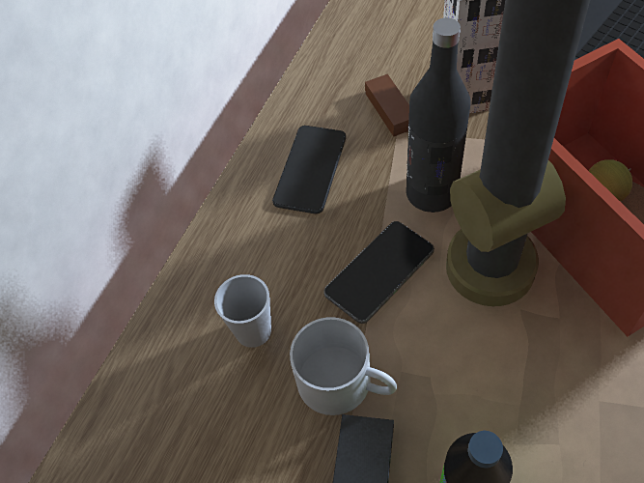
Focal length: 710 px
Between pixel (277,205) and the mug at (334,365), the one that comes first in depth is the mug at (334,365).
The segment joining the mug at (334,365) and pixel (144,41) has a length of 0.500 m.
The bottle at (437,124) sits 0.857 m from the camera.
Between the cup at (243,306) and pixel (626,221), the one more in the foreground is pixel (626,221).
